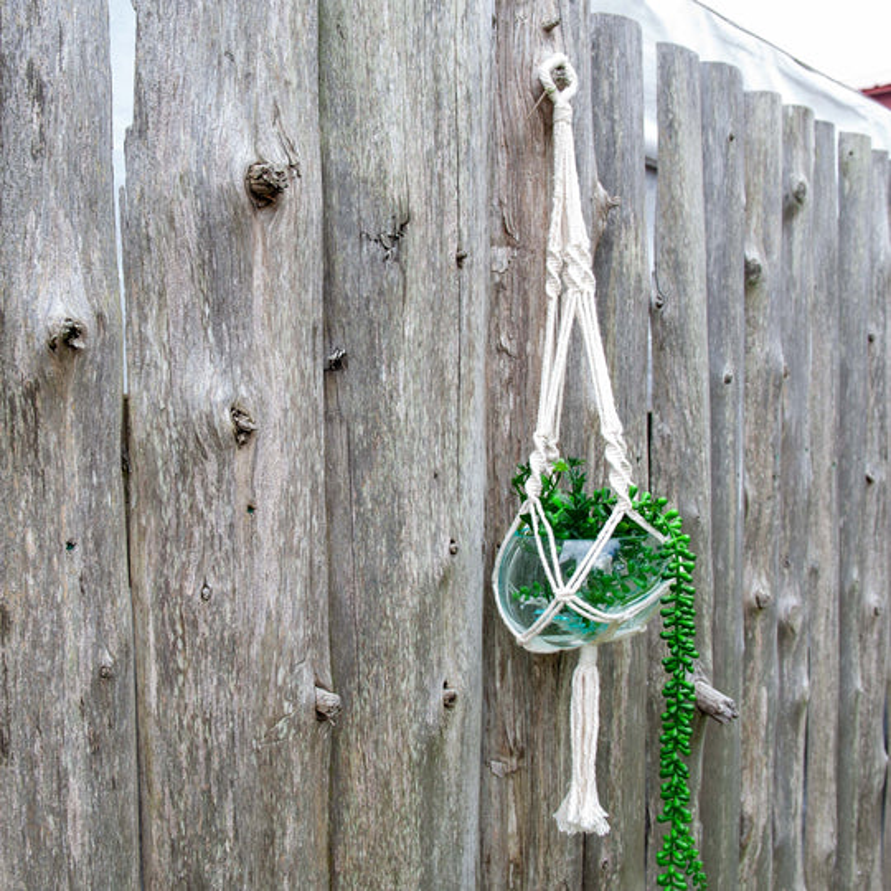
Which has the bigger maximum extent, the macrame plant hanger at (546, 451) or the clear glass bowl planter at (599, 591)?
the macrame plant hanger
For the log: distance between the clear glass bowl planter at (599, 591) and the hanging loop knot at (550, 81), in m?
0.51 meters
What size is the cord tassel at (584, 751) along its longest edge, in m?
0.18 meters
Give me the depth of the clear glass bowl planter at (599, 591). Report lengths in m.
1.23 meters
